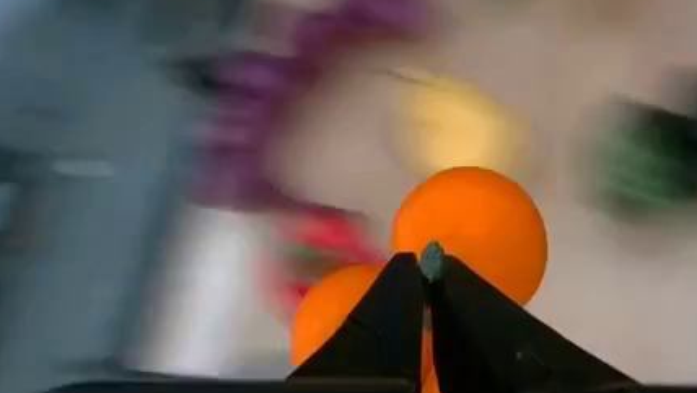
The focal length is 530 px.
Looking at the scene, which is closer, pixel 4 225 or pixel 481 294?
pixel 481 294

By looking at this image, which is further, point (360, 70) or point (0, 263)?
point (0, 263)

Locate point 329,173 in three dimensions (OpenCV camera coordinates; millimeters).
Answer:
(-18, -22, 522)

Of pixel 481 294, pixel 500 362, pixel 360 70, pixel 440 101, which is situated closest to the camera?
pixel 500 362

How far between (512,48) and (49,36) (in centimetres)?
332.4

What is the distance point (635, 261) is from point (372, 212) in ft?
0.716

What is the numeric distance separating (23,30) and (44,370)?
207.4 cm

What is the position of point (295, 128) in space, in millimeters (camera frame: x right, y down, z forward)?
(-54, -71, 548)

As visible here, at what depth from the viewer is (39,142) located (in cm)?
277.3

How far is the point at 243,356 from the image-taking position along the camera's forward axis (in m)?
0.475

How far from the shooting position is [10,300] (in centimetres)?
244.9

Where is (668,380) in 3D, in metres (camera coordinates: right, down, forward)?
(0.168, 0.096, 0.265)

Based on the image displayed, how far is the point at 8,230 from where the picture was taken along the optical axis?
2.631 meters

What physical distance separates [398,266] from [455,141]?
0.838ft

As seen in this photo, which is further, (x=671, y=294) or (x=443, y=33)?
(x=443, y=33)

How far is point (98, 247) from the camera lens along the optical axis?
2252mm

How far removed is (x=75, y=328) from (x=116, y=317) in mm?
254

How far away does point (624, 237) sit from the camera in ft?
1.028

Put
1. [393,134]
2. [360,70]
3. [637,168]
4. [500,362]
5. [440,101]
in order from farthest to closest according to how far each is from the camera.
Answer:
[360,70]
[393,134]
[440,101]
[637,168]
[500,362]

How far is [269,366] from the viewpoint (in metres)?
0.450

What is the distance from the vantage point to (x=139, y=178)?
7.428 ft

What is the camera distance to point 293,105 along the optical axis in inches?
21.28

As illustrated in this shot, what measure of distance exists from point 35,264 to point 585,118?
265.2 centimetres
